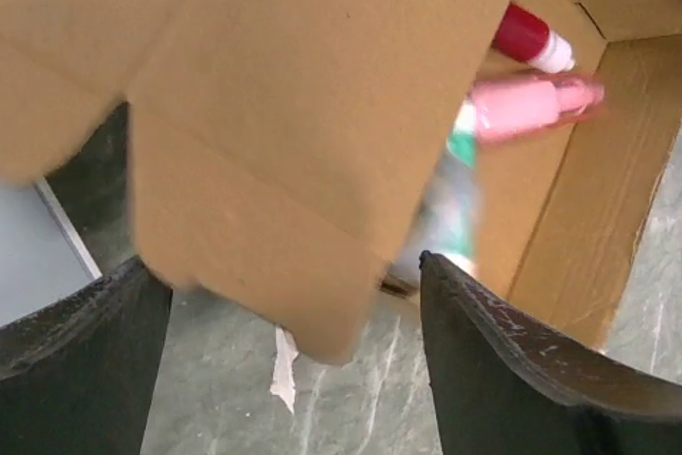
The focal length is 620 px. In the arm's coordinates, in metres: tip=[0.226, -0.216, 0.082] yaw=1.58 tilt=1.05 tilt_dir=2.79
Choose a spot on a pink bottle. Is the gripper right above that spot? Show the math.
Pink bottle: at (525, 103)
Where the gripper would land: (295, 262)
Gap right in the picture ≈ 0.129 m
Gap up in the picture ≈ 0.060 m
Picture right, in the arm's axes = (cos(yaw), sin(yaw)) = (cos(1.58), sin(1.58)) = (-0.009, 1.000)
Picture up, in the arm's axes = (-sin(yaw), cos(yaw)) = (-1.000, -0.009)
Move = gap right × picture right + gap up × picture up = 0.129 × (-0.009, 1.000) + 0.060 × (-1.000, -0.009) = (-0.061, 0.128) m
New position = tip + move = (0.226, -0.216) + (-0.061, 0.128) = (0.165, -0.088) m
Distance to move = √((-0.061)² + 0.128²) = 0.142 m
Lined up (within 0.02 m)? 0.142 ≥ 0.02, so no
